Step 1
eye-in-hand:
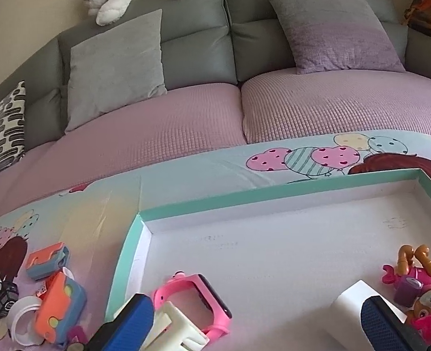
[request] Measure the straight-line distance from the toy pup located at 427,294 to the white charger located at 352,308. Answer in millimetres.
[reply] 55
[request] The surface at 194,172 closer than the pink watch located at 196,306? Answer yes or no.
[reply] no
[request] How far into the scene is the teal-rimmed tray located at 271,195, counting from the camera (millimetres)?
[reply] 220
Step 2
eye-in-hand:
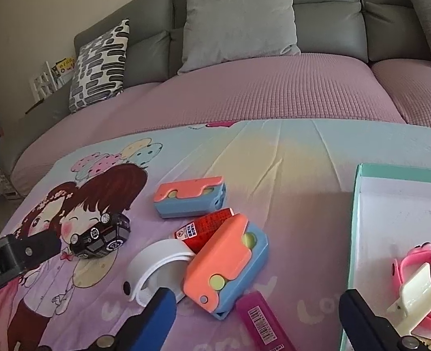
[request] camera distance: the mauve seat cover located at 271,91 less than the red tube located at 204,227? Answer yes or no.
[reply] no
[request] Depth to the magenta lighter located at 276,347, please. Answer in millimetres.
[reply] 114
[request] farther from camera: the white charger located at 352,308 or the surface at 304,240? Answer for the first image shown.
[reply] surface at 304,240
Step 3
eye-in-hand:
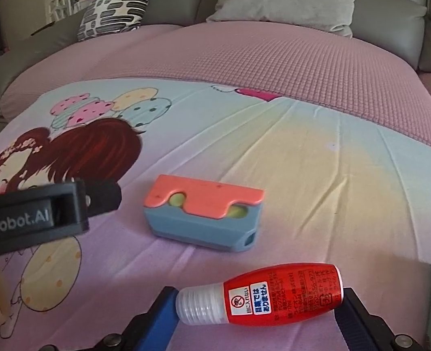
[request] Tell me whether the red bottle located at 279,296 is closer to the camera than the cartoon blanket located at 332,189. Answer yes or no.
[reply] yes
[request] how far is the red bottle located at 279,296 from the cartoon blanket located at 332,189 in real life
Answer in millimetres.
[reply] 97
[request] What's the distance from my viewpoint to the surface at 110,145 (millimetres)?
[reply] 221
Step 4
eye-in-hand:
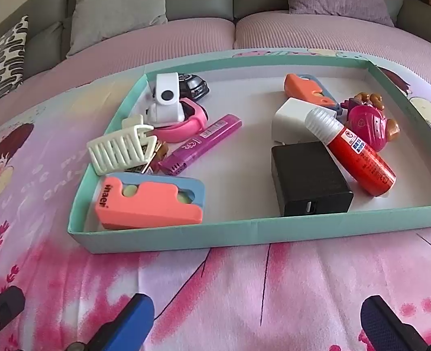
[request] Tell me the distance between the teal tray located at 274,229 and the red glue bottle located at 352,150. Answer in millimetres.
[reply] 76
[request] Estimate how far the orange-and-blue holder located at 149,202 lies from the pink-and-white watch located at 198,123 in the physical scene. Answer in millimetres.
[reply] 98
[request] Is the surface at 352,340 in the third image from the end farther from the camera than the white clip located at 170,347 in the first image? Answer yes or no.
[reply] no
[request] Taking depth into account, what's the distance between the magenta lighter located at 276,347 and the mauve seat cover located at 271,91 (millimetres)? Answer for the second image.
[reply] 442
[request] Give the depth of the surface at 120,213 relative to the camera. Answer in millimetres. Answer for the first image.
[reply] 300
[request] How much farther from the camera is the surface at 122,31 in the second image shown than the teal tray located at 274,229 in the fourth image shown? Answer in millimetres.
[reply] 829
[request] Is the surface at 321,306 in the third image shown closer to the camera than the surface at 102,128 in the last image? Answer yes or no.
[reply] yes
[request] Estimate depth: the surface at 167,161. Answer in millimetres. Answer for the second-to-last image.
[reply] 195
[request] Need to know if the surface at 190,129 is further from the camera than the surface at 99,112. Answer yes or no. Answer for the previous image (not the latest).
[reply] no
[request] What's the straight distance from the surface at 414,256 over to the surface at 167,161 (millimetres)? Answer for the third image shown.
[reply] 190
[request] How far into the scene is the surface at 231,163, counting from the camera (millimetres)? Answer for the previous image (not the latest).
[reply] 187
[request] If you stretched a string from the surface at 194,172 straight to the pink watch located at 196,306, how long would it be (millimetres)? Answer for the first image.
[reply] 192
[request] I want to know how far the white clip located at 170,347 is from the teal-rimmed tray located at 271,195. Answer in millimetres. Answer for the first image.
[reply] 154
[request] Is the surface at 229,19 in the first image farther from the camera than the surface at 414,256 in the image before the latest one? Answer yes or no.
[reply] yes
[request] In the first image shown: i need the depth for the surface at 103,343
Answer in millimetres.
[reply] 66
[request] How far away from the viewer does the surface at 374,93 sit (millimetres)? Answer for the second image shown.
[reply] 391
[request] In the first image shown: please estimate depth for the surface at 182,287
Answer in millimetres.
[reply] 181
